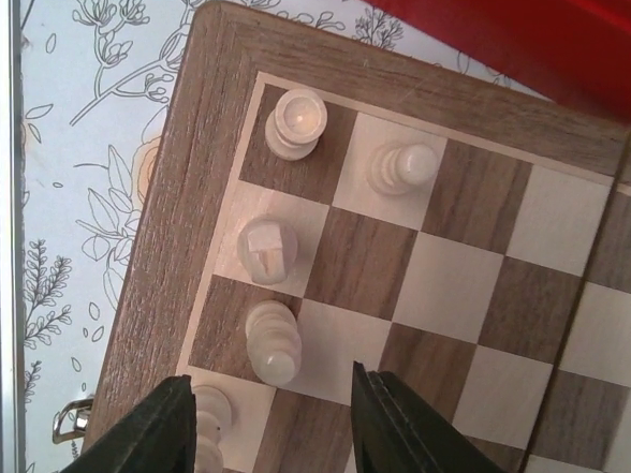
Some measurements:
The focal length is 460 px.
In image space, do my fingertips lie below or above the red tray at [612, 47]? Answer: Below.
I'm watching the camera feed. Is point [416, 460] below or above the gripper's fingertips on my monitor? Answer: Below.
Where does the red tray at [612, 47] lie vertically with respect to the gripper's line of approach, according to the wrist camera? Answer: Up by 2.5 inches.
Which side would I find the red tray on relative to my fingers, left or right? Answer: Right.
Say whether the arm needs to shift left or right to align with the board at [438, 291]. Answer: Right.
